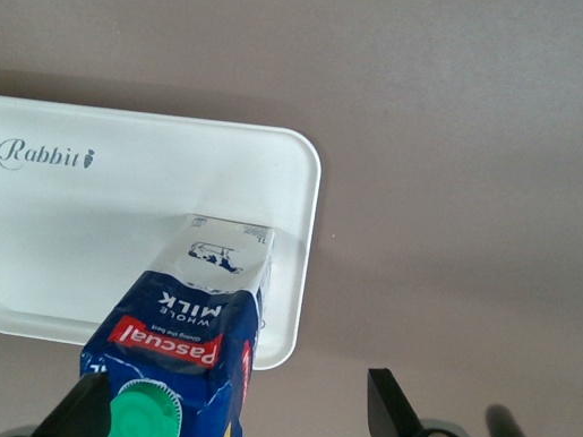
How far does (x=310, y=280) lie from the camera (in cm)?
38.6

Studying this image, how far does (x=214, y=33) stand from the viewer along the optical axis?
13.01 inches

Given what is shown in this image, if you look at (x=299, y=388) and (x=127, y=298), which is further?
(x=299, y=388)

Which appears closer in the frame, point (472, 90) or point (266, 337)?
point (472, 90)

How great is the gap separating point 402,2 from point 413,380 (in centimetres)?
32.3

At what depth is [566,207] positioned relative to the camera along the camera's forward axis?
1.189 feet

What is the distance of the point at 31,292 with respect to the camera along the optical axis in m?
0.39

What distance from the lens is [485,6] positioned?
1.056 feet

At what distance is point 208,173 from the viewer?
357mm

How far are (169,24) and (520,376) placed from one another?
427 millimetres

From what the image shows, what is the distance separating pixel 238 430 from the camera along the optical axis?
0.736 ft

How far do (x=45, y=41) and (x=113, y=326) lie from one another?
0.25 meters

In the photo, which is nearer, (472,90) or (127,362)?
(127,362)

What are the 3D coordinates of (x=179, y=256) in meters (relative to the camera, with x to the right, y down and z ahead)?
(-0.074, 0.025, 0.287)

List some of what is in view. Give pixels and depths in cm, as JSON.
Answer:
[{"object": "milk", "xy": [185, 375], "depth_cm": 19.2}, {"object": "tray", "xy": [71, 238], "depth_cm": 37.6}]

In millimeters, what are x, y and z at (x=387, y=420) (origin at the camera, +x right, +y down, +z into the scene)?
(27, 57, 124)

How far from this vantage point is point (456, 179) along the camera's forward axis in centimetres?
35.8

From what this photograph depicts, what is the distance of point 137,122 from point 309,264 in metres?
0.18
